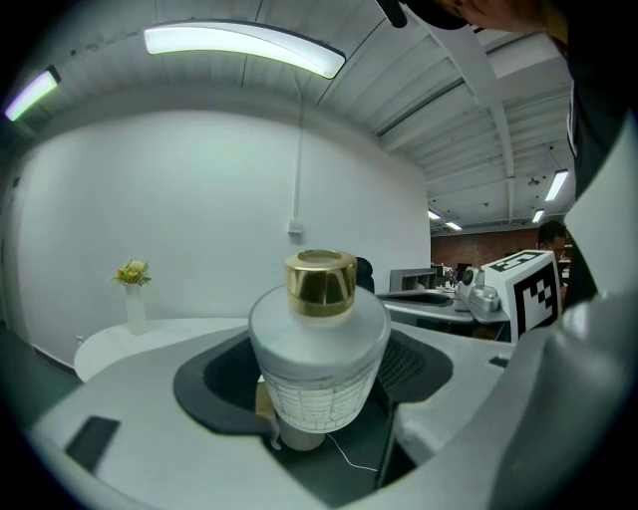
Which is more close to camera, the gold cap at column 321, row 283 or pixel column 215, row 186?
gold cap at column 321, row 283
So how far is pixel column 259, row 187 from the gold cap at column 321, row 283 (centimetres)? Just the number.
99.5
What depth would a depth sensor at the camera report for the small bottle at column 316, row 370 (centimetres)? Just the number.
5.1
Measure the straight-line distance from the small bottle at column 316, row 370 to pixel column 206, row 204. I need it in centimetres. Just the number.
99.4
